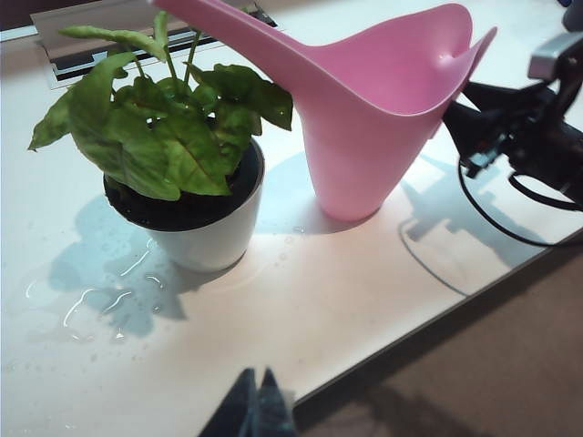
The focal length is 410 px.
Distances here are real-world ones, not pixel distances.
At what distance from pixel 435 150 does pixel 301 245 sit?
25.5 cm

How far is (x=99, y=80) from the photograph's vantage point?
223mm

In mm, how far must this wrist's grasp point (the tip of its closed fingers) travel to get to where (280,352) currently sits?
334

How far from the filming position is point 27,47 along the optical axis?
67.9cm

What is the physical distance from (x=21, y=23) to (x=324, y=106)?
627mm

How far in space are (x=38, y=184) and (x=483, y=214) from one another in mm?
557

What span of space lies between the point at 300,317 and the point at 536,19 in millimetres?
800

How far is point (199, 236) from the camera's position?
35.7 cm

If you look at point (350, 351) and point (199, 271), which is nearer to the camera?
point (350, 351)

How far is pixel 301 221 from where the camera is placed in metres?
0.510

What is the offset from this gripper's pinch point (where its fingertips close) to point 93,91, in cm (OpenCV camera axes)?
(-10.2, -10.7, 13.0)

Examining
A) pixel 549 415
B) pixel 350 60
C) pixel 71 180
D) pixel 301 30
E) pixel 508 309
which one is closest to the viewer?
pixel 350 60

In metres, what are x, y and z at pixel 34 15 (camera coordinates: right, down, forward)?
(-0.413, -0.318, 0.642)

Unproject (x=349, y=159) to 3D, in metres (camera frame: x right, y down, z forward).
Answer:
(0.047, -0.056, 0.384)

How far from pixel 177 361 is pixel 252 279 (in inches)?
4.47

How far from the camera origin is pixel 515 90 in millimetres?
429

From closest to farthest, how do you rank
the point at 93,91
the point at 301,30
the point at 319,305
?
the point at 93,91 → the point at 319,305 → the point at 301,30

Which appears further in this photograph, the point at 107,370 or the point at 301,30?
the point at 301,30

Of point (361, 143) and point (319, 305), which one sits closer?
point (361, 143)

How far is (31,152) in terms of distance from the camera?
1.798 feet

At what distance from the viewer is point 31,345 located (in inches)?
15.89

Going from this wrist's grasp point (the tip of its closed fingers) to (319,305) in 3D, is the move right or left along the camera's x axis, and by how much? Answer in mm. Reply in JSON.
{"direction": "right", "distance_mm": 31}

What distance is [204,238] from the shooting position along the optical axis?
0.363m

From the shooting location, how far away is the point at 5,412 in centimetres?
36.7

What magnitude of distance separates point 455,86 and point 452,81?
0.044 feet

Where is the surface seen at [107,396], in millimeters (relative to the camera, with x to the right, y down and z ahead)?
(-177, 163, 382)

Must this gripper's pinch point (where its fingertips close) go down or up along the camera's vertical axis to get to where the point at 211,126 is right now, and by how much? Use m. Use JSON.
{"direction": "up", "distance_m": 0.104}
